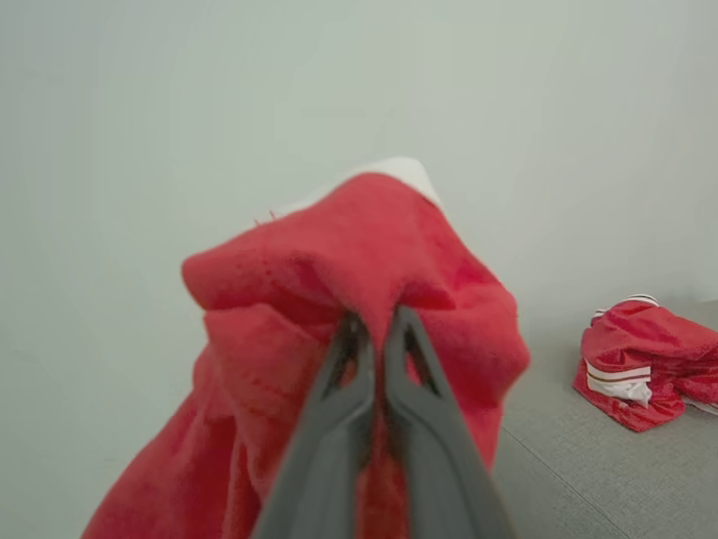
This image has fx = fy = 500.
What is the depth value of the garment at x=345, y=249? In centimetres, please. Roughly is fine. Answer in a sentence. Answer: The depth of the garment at x=345, y=249 is 10 centimetres.
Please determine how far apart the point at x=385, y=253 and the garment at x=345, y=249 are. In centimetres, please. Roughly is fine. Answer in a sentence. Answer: The point at x=385, y=253 and the garment at x=345, y=249 sit about 1 centimetre from each other.
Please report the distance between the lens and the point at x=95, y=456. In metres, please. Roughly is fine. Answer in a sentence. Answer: Along the camera's viewing axis, the point at x=95, y=456 is 0.57 metres out.
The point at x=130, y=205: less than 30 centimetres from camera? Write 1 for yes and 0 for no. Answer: 0
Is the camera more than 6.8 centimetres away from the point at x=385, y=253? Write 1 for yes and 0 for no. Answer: 1
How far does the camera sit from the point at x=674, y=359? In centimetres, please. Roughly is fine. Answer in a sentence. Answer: The point at x=674, y=359 lies at roughly 55 centimetres from the camera.
